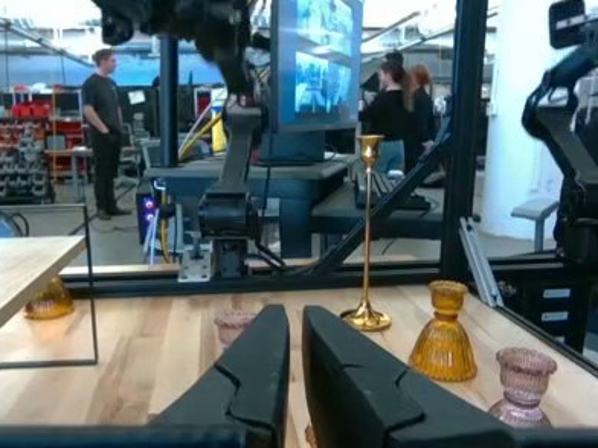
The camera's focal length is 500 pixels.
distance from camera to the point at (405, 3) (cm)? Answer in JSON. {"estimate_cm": 381.2}
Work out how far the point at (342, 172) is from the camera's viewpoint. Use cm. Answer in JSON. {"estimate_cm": 125.5}
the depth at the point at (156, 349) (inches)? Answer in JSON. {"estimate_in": 23.5}
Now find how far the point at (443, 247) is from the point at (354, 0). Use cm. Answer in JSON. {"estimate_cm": 81.0}
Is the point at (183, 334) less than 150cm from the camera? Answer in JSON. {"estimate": true}
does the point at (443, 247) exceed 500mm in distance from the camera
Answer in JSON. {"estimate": true}
